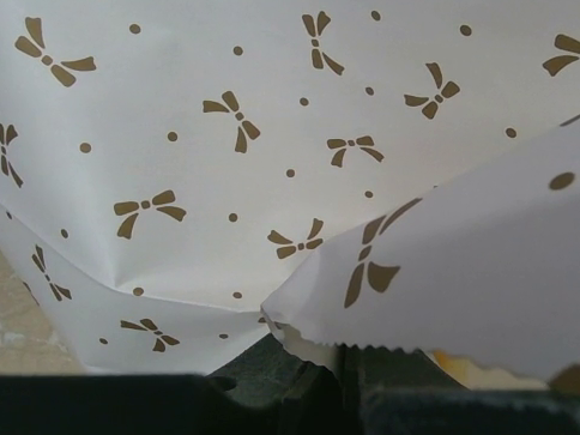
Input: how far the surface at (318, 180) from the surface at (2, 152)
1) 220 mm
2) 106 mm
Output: 2
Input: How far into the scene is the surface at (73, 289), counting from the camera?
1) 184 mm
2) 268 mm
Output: 1
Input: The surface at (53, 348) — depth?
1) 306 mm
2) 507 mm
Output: 1
